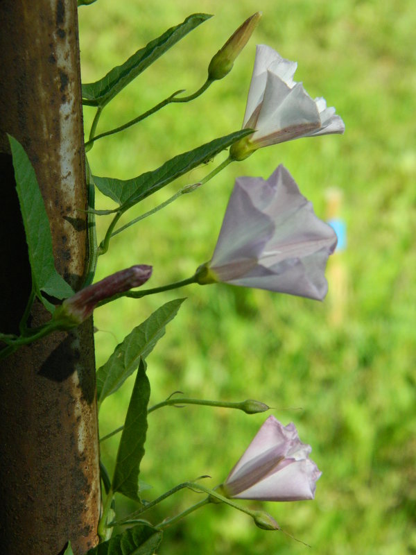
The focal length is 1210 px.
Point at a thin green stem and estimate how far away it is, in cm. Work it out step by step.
Location: (190, 402)
Edges: (100, 439), (266, 406)
Size in the image = √((266 − 100)² + (439 − 406)²) = 169 px
Physical size ≈ 4.0 cm
Distance from the camera = focal length × physical size / size in the image = 1210 × 4.0 / 169 = 28.6 cm
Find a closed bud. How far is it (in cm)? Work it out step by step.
Location: (100, 293)
Edges: (55, 319), (150, 266)
Size in the image = √((150 − 55)² + (319 − 266)²) = 109 px
Physical size ≈ 2.1 cm
Distance from the camera = focal length × physical size / size in the image = 1210 × 2.1 / 109 = 23.3 cm
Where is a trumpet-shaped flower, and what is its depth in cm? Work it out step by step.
Location: (272, 240)
Edges: (230, 198), (326, 293)
Size in the image = √((326 − 230)² + (293 − 198)²) = 135 px
Physical size ≈ 2.7 cm
Distance from the camera = focal length × physical size / size in the image = 1210 × 2.7 / 135 = 24.2 cm
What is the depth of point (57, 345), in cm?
25.3
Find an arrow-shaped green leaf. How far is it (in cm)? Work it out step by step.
Location: (37, 229)
Edges: (11, 137), (53, 309)
Size in the image = √((53 − 11)² + (309 − 137)²) = 177 px
Physical size ≈ 3.4 cm
Distance from the camera = focal length × physical size / size in the image = 1210 × 3.4 / 177 = 23.2 cm
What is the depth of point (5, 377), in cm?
25.3
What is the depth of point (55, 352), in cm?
25.3
